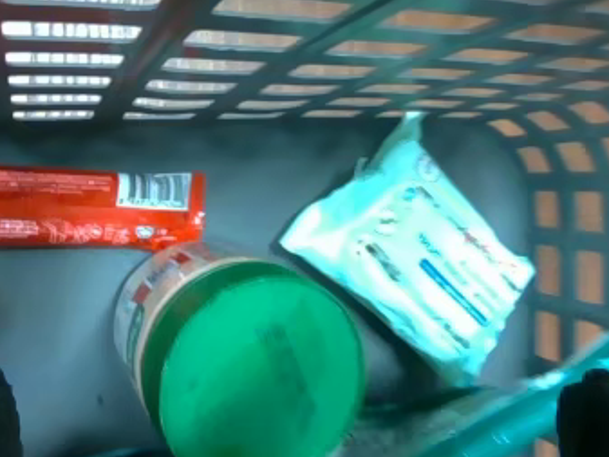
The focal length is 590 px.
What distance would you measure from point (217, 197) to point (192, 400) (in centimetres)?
10.8

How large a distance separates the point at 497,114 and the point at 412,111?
1.87 inches

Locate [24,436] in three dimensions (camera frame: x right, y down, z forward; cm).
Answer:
(-10.8, 8.0, 22.9)

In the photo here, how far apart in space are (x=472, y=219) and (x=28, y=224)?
187 millimetres

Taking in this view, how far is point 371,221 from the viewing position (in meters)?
0.254

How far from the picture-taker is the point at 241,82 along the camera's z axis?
177 millimetres

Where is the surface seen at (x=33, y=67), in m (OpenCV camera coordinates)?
(-0.068, -0.040, 0.143)

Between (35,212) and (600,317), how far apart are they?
10.04 inches

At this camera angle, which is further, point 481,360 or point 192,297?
point 481,360

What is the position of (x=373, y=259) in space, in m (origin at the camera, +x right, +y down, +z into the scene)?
(0.030, 0.013, 0.257)

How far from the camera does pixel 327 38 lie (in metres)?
0.140

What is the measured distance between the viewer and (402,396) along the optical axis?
0.299 meters

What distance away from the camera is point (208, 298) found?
164 millimetres

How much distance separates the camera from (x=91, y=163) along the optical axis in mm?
227

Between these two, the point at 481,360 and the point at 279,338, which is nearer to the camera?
the point at 279,338

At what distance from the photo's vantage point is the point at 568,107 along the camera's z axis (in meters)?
0.249

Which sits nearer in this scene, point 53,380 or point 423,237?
point 53,380

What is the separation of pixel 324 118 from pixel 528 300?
0.500 ft

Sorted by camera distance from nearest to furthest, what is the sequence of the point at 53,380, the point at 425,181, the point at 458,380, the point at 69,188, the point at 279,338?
the point at 279,338, the point at 69,188, the point at 53,380, the point at 425,181, the point at 458,380

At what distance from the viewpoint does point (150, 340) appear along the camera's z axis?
0.574ft

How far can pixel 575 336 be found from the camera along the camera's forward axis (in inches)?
11.72

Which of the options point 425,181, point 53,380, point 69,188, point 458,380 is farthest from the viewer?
point 458,380
